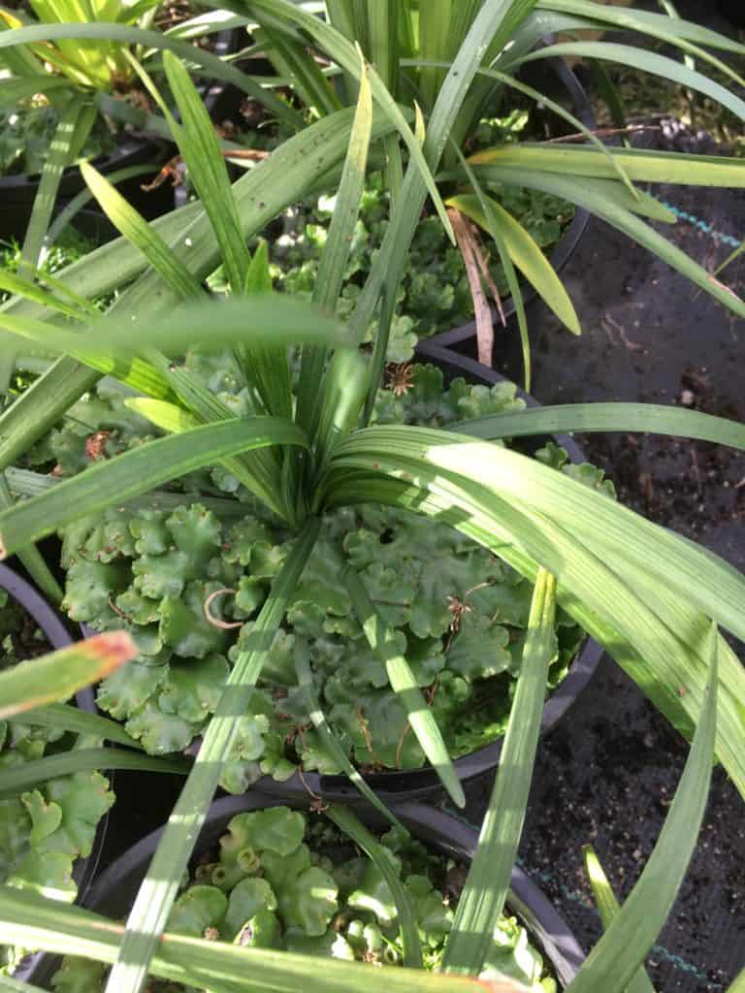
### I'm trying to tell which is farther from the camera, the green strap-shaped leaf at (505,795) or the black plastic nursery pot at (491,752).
black plastic nursery pot

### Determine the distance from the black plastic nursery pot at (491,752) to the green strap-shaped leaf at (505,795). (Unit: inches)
3.9

